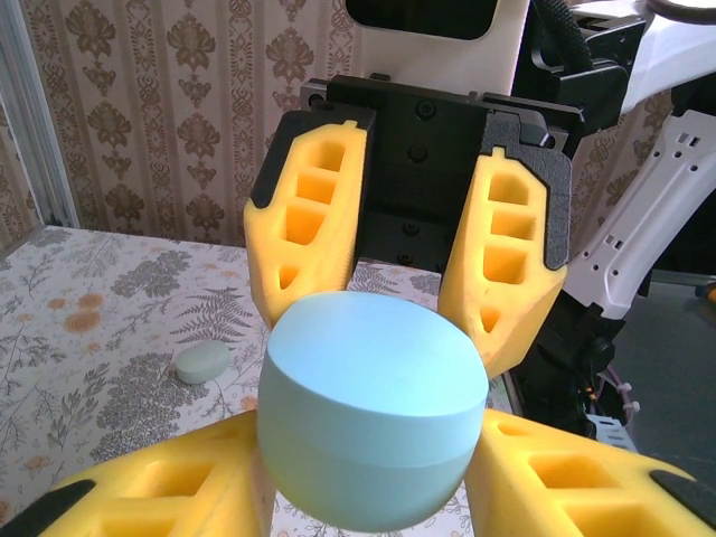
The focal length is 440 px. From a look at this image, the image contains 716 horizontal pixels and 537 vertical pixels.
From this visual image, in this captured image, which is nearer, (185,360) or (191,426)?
(191,426)

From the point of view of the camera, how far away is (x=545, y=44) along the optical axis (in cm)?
21.1

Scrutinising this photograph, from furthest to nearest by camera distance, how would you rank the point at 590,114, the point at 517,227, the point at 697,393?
the point at 697,393 → the point at 590,114 → the point at 517,227

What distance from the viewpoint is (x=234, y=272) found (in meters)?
0.66

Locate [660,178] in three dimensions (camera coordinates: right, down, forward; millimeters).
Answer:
(268, -81, 387)

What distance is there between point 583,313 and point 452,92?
1.177ft

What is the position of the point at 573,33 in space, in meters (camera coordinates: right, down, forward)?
(0.096, -0.107, 0.196)

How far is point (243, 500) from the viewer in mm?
66

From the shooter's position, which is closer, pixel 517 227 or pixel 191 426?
pixel 517 227

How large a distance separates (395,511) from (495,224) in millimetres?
75

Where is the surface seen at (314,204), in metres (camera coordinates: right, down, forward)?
(-0.012, -0.017, 0.112)

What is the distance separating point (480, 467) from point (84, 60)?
779 mm

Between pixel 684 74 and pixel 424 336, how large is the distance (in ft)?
1.05

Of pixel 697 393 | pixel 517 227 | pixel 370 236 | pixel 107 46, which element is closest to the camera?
pixel 517 227

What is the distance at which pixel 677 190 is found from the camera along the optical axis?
0.38m

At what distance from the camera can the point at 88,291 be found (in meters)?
0.59

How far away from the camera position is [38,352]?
0.49m

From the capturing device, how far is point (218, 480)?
0.206 feet

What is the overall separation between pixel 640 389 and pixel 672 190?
12.05 inches

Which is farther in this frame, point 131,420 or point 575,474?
point 131,420

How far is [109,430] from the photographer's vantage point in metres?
0.42

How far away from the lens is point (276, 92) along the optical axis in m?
0.65

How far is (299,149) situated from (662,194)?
39.2 centimetres
